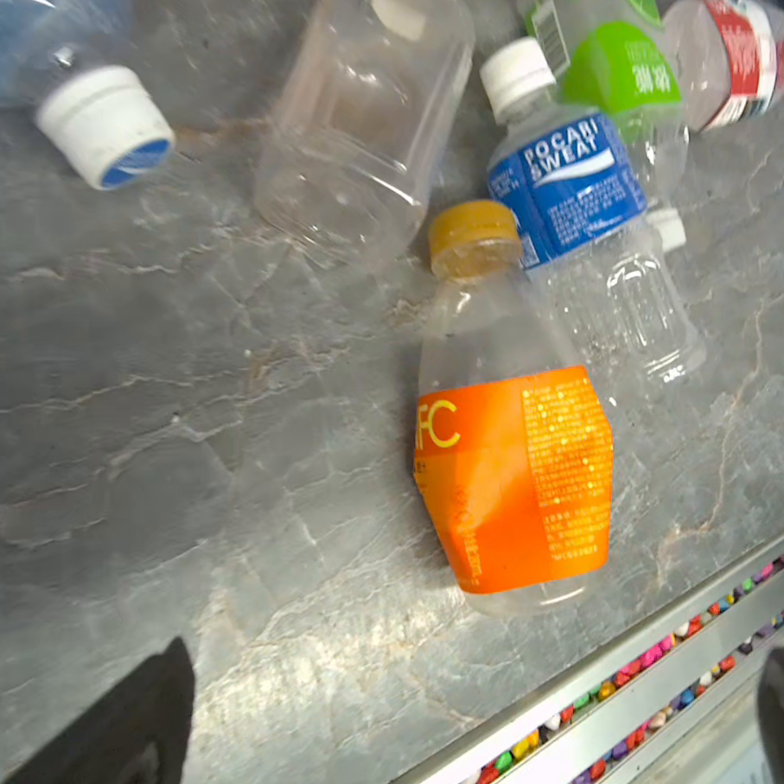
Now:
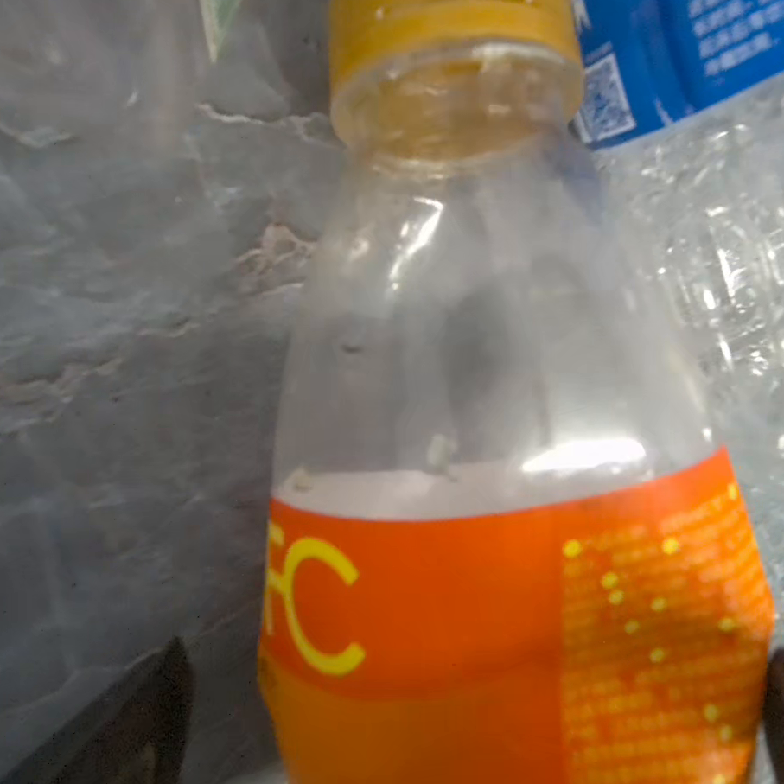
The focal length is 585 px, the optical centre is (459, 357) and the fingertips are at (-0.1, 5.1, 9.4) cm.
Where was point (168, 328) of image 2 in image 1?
[365, 336]
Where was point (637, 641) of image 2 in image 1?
[555, 434]
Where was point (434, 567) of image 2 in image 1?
[481, 402]
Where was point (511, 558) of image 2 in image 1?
[505, 397]
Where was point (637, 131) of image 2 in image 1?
[540, 263]
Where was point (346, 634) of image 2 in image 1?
[452, 430]
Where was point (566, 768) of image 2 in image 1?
[534, 482]
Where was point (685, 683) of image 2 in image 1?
[576, 452]
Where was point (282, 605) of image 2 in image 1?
[426, 431]
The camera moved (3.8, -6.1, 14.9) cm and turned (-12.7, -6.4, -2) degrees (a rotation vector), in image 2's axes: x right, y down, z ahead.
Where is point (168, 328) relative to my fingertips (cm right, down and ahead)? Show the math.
In image 1: (365, 336)
Lens distortion: small
With the camera's turn undone = (365, 336) rotated by (12.7, 6.4, 2) degrees = (432, 202)
Shift in x = 432 - 168 = 264 px
Pixels from centre = 432 - 459 = -27 px
Depth = (focal length · move right - pixels from centre · move ahead) / shift = (585 · 3.8 - (-27) · 14.9) / 264 = (2223 - (-402.3)) / 264 = 2625.3 / 264 = 9.9 cm
Right of the camera = (x - centre x) · depth / focal length = (168 - 459) · 9.9 / 585 = -4.9 cm
Down from the camera = (y - centre y) · depth / focal length = (328 - 357) · 9.9 / 585 = -0.5 cm
From the fingertips = (right, down, depth) - fingertips = (-4.9, -0.5, 9.9) - (-0.1, 5.1, 9.4) = (-4.8, -5.6, 0.5) cm
If I closed now, would that point be between the fingertips? no
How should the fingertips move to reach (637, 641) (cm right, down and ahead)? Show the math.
In image 1: (555, 434)
Lens distortion: small
With the camera's turn undone = (555, 434) rotated by (12.7, 6.4, 2) degrees = (623, 308)
Shift in y = 308 - 641 = -333 px
Pixels from centre = 308 - 357 = -49 px
Depth = (focal length · move down - pixels from centre · move ahead) / shift = (585 · (-6.1) - (-49) · 14.9) / (-333) = (-3568.5 - (-730.1)) / (-333) = -2838.4 / (-333) = 8.5 cm
Right of the camera ≈ 2.6 cm
Down from the camera ≈ 3.9 cm
From the fingertips = (right, down, depth) - fingertips = (2.6, 3.9, 8.5) - (-0.1, 5.1, 9.4) = (2.7, -1.2, -0.9) cm
If I closed now, would that point be between the fingertips? maybe
